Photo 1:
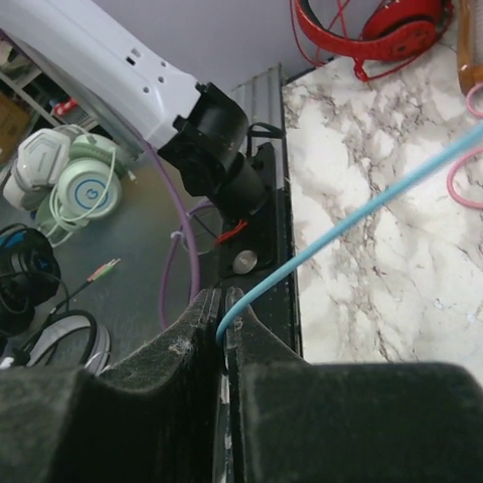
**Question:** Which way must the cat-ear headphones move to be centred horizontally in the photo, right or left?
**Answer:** Left

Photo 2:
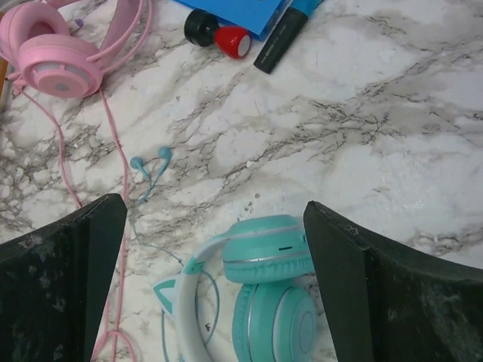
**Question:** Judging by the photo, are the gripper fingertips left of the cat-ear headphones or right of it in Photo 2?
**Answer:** Right

